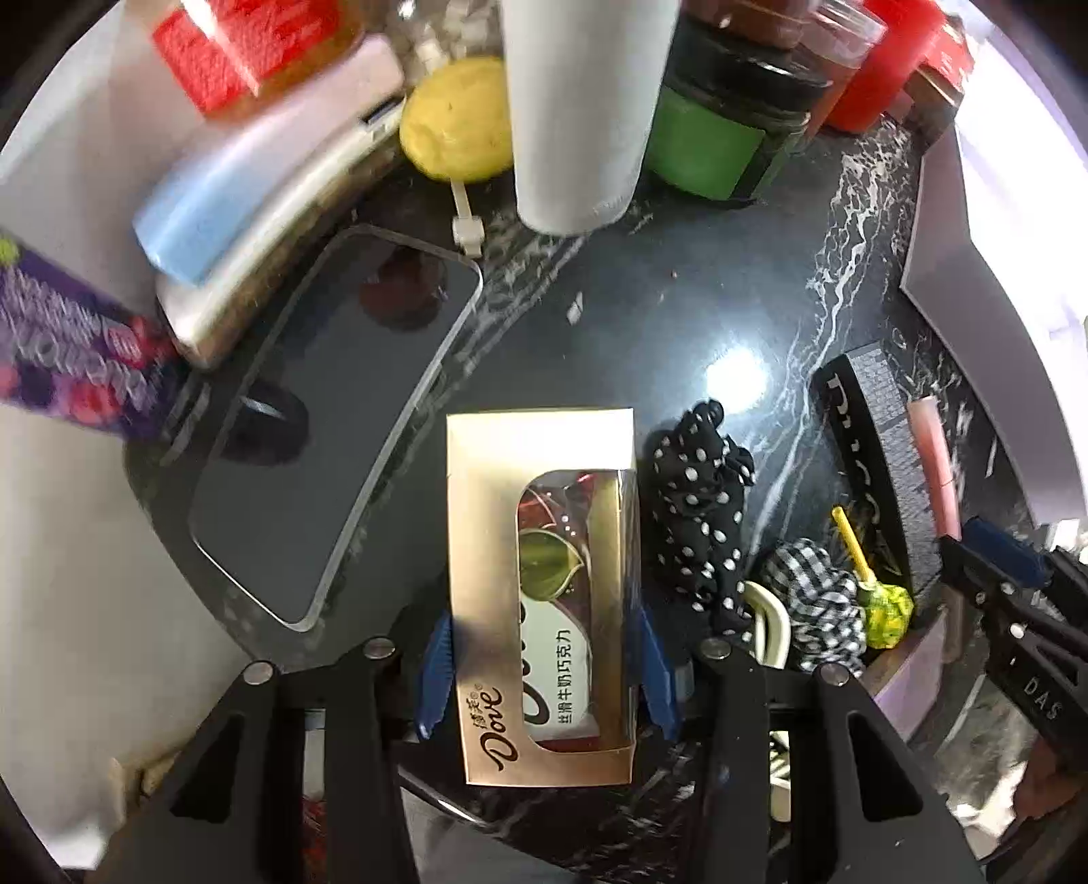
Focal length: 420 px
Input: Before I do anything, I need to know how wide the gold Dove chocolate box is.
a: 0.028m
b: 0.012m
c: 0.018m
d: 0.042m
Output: d
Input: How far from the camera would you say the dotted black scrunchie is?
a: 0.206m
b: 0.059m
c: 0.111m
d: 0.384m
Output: c
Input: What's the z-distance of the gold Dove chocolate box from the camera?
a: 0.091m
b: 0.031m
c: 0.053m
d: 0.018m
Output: a
